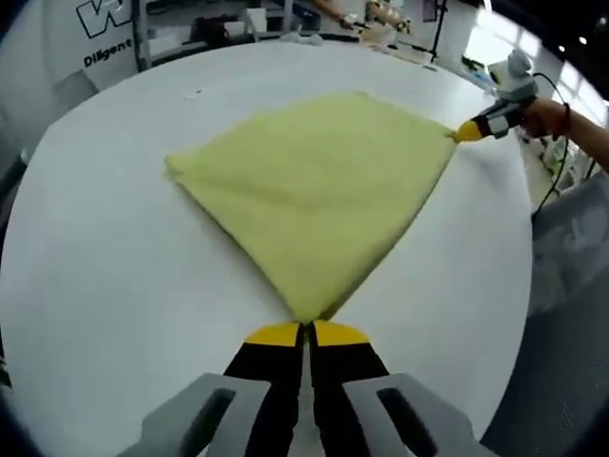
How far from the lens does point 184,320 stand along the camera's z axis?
4.86 inches

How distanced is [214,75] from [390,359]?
1.960 ft

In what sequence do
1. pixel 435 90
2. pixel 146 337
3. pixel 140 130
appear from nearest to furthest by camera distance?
pixel 146 337
pixel 140 130
pixel 435 90

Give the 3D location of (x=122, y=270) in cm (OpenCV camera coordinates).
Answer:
(-14.3, 3.5, 13.5)

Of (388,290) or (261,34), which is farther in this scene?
(261,34)

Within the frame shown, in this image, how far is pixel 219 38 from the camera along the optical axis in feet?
4.529

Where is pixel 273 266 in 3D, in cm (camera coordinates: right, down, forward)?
(-2.0, 2.5, 14.6)

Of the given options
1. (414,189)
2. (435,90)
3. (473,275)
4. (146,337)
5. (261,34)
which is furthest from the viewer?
(261,34)

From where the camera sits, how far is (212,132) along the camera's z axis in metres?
0.252

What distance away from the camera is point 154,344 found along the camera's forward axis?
109 mm

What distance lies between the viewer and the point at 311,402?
9.9 cm

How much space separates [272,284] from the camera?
145 mm

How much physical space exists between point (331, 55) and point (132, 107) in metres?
0.694

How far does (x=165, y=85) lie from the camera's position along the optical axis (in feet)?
1.306

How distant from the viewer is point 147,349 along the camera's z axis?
4.18 inches

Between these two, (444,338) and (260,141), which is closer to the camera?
(444,338)

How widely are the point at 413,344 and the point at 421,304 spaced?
32 millimetres

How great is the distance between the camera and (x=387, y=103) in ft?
1.180

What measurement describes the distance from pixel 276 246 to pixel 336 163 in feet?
0.362

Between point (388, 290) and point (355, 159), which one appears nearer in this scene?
point (388, 290)

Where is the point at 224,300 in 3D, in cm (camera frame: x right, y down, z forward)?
(-5.1, 4.7, 13.5)

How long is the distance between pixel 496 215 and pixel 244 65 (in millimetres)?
639

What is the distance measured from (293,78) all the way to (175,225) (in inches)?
15.99
